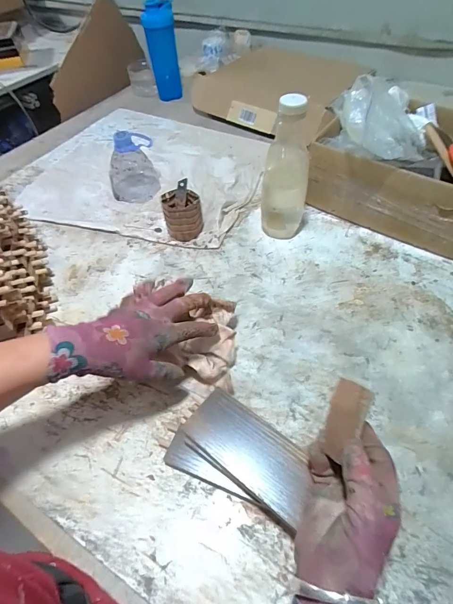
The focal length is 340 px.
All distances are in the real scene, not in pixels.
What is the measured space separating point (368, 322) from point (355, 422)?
0.252m

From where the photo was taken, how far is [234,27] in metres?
1.195

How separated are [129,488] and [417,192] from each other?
57.7cm

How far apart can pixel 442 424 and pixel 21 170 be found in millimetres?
1024

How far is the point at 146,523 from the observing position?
1.192ft

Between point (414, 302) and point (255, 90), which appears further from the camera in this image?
point (255, 90)

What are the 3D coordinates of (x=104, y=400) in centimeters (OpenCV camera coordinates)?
(-16.1, 12.9, 45.4)

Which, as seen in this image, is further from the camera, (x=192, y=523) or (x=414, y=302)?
(x=414, y=302)

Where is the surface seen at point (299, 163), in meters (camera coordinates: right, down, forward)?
(0.119, -0.225, 0.559)

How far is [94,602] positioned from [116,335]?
0.221 m

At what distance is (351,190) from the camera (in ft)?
1.988

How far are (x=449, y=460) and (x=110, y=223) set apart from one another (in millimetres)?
666

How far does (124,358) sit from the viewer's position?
0.348 m

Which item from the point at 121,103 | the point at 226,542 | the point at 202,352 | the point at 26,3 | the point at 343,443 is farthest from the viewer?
the point at 26,3

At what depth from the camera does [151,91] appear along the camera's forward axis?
107.5 centimetres

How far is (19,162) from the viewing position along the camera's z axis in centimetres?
89.7

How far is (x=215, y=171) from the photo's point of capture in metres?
0.763

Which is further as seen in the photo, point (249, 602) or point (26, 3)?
point (26, 3)

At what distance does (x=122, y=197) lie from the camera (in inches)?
29.11

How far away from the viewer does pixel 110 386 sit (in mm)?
466

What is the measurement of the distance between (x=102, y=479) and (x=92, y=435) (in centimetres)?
5.5

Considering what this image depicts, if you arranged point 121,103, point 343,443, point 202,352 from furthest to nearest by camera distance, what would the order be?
point 121,103 > point 202,352 > point 343,443

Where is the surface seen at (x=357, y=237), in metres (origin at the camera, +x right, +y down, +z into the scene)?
(0.238, -0.118, 0.627)
